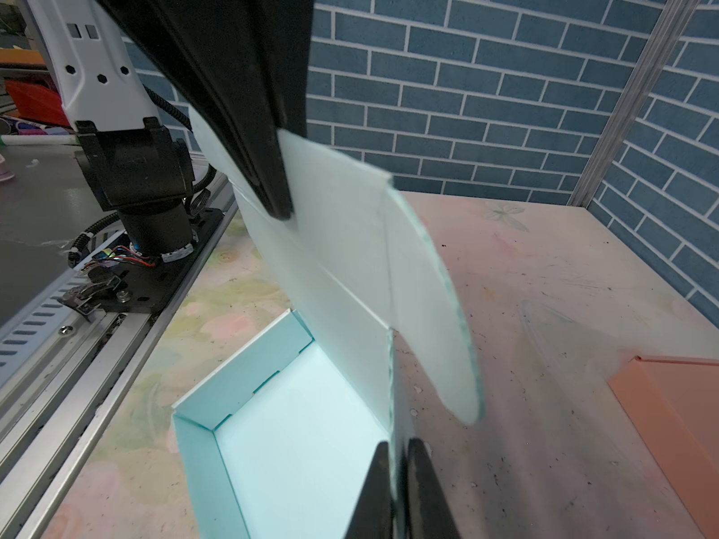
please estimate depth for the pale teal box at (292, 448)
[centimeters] 22.5
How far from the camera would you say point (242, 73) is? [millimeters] 78
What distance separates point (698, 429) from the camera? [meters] 0.221
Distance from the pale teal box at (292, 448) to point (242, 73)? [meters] 0.222
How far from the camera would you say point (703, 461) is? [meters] 0.206
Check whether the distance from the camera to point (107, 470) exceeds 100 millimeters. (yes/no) yes
